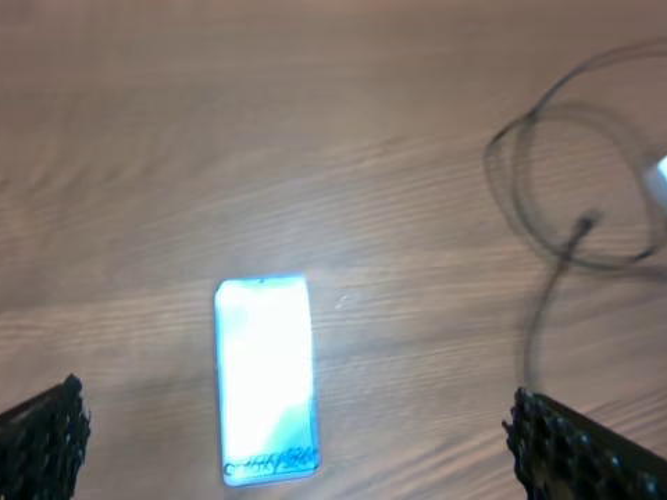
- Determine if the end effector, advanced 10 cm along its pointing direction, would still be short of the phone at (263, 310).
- Yes
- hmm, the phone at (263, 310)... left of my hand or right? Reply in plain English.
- My answer: left.
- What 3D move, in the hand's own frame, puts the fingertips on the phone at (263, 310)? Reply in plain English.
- Go 3.4 cm to the left, 14.5 cm down and 25.6 cm forward.
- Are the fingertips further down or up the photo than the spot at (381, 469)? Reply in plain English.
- The fingertips are further up in the photo.
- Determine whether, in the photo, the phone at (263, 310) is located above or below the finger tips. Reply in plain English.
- In the photo, the phone at (263, 310) is above the finger tips.
